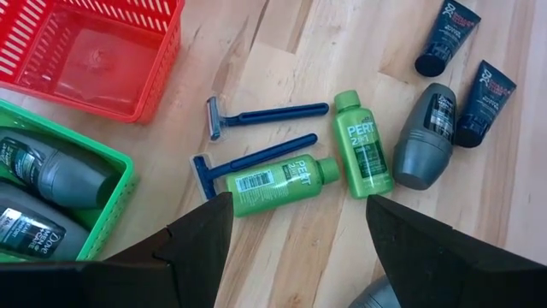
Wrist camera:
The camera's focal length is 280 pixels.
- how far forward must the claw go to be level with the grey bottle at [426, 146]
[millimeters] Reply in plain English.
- In the gripper's forward direction, the gap from the tips to the grey bottle at [426, 146] measures 129 millimeters.
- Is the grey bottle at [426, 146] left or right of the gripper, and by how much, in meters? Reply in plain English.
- The arm's lateral step to align the jaws with the grey bottle at [426, 146] is 0.119 meters to the right.
